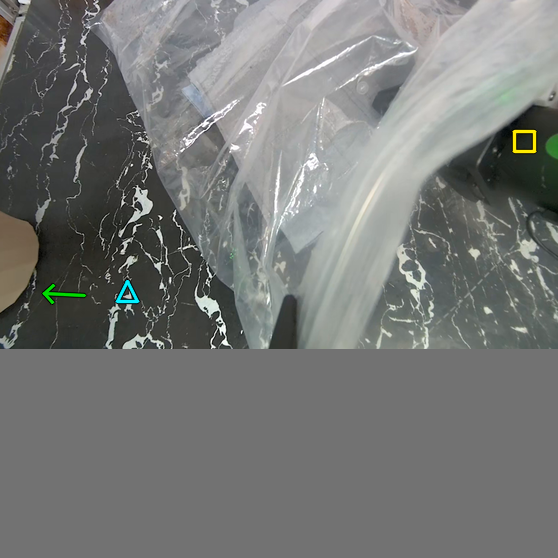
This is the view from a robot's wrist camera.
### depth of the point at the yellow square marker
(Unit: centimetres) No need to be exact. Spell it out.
Thirteen centimetres.

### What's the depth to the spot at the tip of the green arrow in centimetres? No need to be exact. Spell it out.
Twenty-nine centimetres.

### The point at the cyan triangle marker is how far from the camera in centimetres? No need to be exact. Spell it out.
Twenty-eight centimetres.

